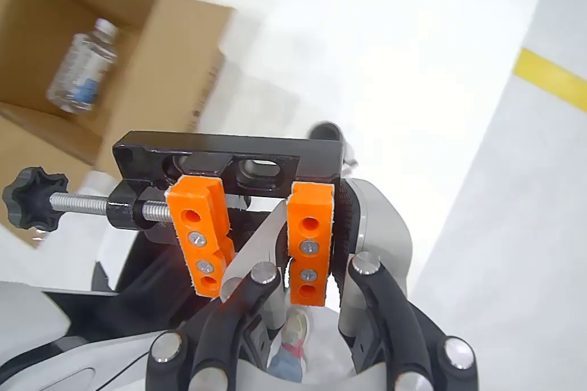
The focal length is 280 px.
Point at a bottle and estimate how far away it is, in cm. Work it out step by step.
Pixel: (89, 57)
Opposite edges: (64, 110), (108, 20)
Span in pixels = sqrt((108 - 64)**2 + (110 - 20)**2) = 100 px
Physical span ~ 18.8 cm
Depth = focal length * physical span / span in pixels = 280 * 18.8 / 100 = 52.6 cm
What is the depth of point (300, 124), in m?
0.455
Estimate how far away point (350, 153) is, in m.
0.437
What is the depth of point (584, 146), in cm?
96.4
